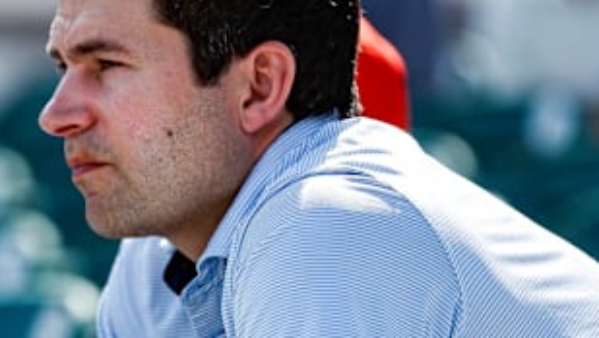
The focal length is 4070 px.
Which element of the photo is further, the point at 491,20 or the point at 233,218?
the point at 491,20

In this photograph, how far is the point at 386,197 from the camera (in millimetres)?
3735

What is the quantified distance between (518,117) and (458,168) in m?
1.76

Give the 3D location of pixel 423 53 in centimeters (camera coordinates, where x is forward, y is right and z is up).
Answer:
(1275, 39, 36)

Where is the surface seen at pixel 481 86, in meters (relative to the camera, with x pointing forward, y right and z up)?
(16.52, 0.74, 0.33)

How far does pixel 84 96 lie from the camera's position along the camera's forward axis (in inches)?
162

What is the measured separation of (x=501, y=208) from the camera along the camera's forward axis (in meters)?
4.04

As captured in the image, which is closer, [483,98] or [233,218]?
[233,218]

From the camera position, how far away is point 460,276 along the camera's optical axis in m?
3.73

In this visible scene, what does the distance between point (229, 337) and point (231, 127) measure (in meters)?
0.29

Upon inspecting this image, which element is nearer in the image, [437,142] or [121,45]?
[121,45]

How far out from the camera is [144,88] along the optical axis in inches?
160

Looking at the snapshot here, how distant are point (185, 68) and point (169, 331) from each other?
0.54 metres

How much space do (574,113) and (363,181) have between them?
9536 mm

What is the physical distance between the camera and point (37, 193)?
13.7m

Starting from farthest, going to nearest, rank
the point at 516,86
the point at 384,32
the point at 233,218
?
the point at 516,86, the point at 384,32, the point at 233,218

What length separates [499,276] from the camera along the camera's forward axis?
3811 mm

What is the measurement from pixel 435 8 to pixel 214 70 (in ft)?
27.9

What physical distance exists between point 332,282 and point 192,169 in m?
0.53

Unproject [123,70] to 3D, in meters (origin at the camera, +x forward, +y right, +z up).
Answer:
(4.09, -0.18, 0.10)

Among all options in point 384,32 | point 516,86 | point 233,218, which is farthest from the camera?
point 516,86

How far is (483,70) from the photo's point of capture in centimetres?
1838

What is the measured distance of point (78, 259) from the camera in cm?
1119
